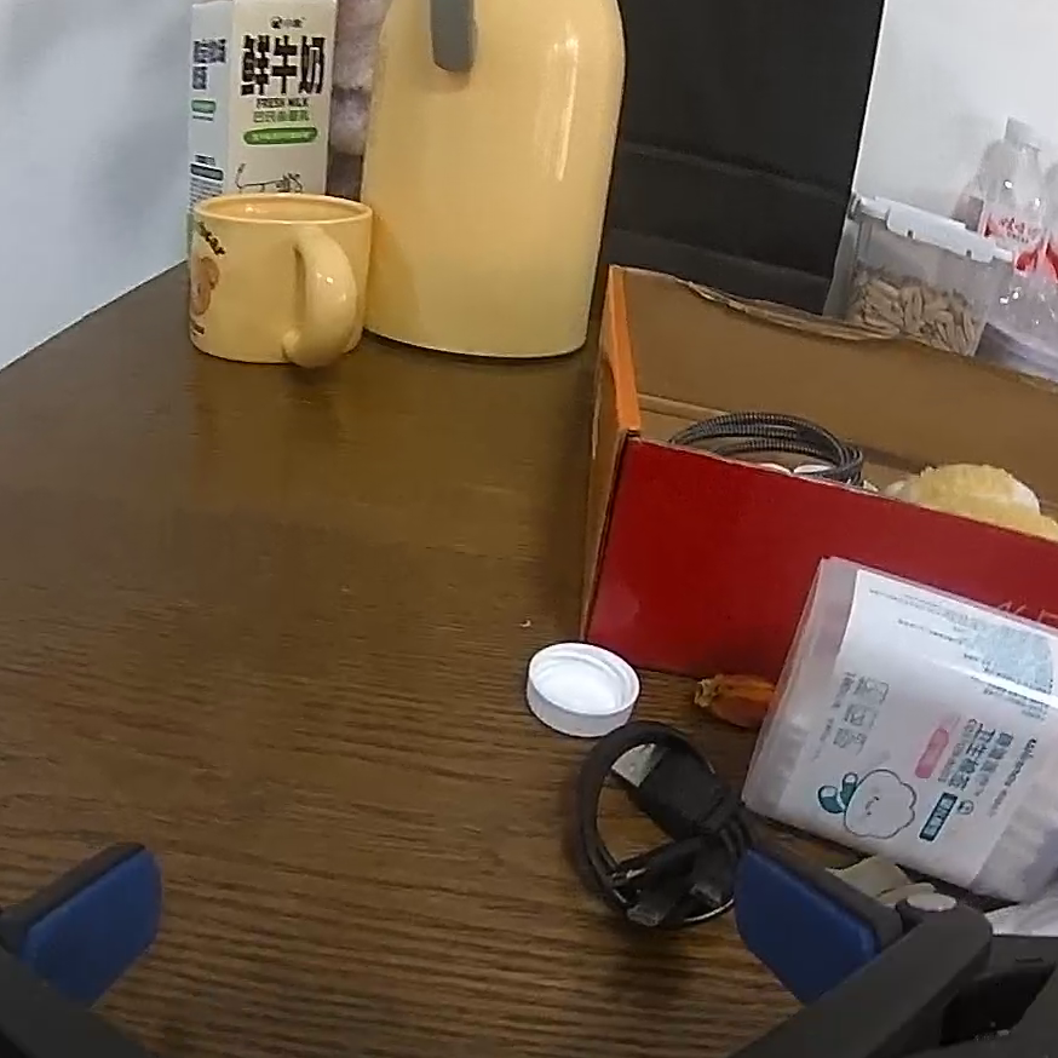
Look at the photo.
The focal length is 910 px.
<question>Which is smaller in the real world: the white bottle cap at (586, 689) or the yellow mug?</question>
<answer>white bottle cap</answer>
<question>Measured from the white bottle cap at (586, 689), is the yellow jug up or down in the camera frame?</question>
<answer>up</answer>
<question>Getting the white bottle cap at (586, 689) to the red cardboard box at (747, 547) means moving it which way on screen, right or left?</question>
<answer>right</answer>
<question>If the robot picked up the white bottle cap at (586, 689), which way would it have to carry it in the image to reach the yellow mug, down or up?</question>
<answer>up</answer>
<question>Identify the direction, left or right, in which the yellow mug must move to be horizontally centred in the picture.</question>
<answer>right</answer>
